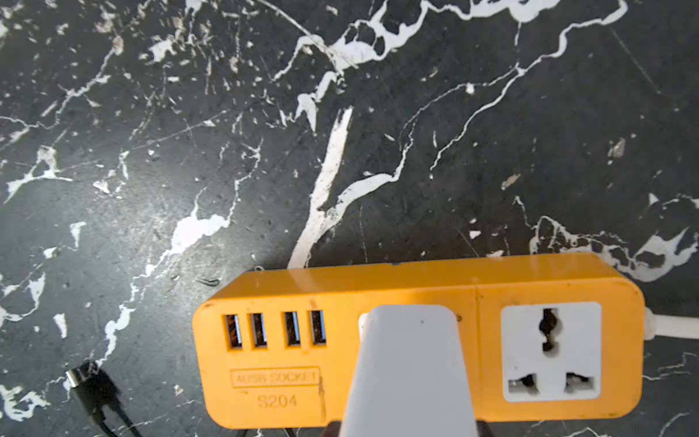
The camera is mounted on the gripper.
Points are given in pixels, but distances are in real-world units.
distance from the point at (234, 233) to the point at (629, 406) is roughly 16.6 cm
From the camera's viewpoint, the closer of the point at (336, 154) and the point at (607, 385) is the point at (607, 385).
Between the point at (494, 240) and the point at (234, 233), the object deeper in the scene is the point at (234, 233).
